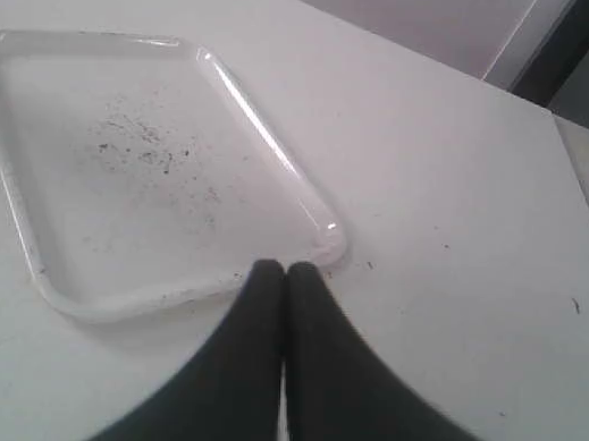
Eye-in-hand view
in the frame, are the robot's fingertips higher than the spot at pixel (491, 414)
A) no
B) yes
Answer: B
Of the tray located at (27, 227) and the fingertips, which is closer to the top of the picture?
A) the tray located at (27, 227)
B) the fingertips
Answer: A
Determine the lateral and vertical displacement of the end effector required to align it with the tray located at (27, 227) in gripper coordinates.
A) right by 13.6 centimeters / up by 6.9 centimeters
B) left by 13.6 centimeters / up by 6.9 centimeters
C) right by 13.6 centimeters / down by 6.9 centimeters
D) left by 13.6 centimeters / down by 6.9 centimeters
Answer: D
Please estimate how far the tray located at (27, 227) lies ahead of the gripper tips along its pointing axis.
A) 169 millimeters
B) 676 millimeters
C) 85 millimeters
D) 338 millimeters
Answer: A
